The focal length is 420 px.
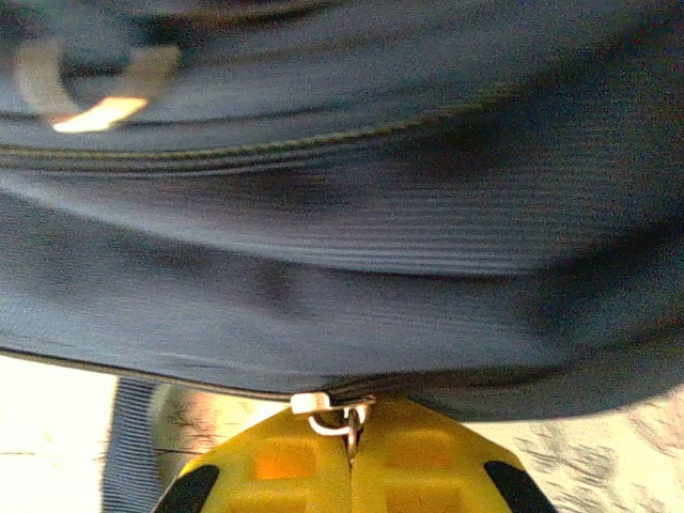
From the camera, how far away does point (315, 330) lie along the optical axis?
0.078 m

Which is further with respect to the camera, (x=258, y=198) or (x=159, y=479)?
(x=159, y=479)

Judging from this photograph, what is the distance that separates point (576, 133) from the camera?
7.3 cm

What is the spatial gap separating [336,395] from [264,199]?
1.62 inches

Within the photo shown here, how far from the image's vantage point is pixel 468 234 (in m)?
0.071

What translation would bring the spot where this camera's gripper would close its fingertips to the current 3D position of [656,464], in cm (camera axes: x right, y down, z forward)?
(7.9, 1.8, 1.3)

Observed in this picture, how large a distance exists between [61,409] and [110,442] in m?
0.025

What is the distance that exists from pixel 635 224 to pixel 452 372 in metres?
0.042

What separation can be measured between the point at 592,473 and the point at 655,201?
7.7 centimetres

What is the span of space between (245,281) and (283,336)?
0.042 ft

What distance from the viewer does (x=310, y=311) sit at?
7.8cm

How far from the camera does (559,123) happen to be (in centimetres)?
7.4

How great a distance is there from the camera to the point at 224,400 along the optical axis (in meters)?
0.131

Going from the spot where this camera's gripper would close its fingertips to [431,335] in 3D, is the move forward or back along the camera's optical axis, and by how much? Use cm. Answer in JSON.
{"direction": "back", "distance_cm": 2.0}

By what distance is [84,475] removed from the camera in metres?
0.130

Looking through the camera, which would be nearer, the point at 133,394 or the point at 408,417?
the point at 408,417

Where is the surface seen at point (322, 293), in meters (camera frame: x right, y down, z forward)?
(-0.004, 0.007, 0.077)

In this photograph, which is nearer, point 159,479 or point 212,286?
point 212,286

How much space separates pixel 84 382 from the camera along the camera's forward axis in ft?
0.469

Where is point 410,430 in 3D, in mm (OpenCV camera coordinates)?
(11, 30, 73)

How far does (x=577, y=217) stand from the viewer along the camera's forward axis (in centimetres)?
7.1

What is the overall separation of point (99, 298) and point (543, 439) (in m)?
0.117

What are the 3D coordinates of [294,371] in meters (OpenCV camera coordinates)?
(-0.010, 0.023, 0.083)

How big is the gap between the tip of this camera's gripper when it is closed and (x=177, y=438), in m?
0.068

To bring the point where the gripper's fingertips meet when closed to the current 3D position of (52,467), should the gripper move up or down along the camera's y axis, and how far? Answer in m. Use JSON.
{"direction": "down", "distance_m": 0.033}
